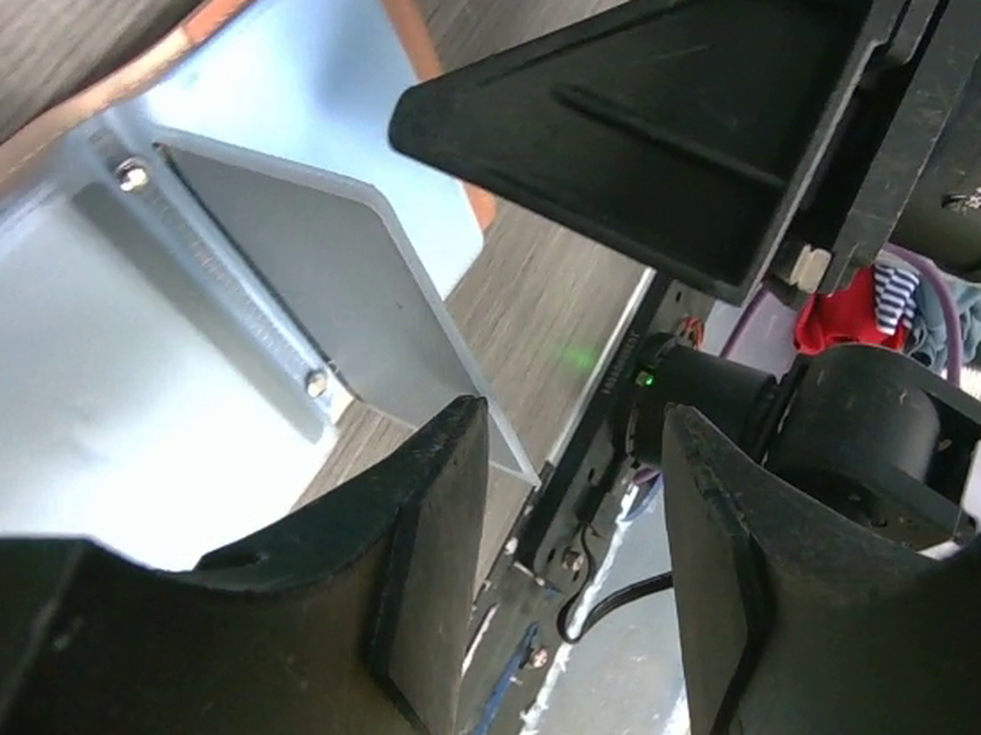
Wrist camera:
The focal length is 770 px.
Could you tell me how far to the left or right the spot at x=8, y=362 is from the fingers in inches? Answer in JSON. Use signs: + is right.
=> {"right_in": -3.8}
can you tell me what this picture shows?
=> a close view past dark gripper jaws of a grey metal bookend-like piece on a wood-look surface, with another black robot arm and some fabric off to the right.
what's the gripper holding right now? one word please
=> nothing
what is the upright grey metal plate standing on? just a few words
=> a wood-look surface
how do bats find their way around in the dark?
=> most bats use echolocation, making sounds and listening for the echoes.
